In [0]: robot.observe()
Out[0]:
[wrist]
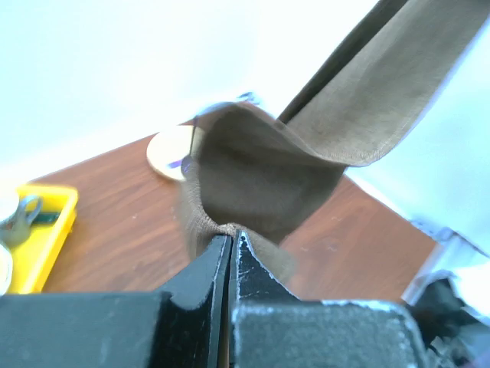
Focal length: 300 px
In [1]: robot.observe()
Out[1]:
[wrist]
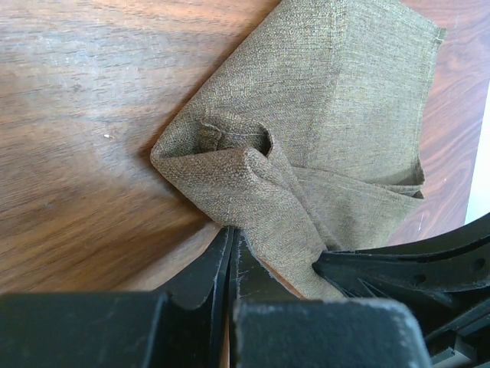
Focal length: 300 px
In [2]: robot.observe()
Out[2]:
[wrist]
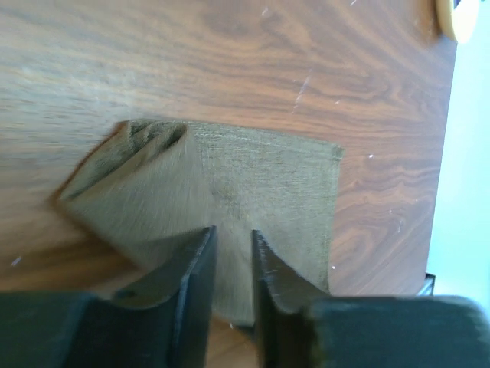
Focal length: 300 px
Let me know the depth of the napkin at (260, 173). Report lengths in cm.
21.9 cm
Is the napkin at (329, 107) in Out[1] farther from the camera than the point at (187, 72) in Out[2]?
yep
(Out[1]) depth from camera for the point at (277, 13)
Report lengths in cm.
15.4 cm
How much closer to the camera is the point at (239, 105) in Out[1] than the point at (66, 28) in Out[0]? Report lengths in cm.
40.1 cm
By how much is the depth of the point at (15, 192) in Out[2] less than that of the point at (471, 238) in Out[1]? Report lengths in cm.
3.6 cm
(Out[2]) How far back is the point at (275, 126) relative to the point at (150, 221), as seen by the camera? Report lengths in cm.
7.5 cm
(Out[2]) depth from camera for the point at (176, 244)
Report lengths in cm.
16.2 cm
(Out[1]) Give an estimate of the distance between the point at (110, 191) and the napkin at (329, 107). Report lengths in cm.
14.8 cm
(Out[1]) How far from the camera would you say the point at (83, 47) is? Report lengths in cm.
10.8 cm
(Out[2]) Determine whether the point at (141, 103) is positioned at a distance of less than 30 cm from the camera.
yep
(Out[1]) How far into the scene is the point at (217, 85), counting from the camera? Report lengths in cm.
14.1 cm
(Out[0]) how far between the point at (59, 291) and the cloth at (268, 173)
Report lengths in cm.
49.2 cm
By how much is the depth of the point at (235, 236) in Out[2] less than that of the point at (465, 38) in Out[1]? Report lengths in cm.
14.4 cm
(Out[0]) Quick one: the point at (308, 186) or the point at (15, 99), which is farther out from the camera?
the point at (15, 99)
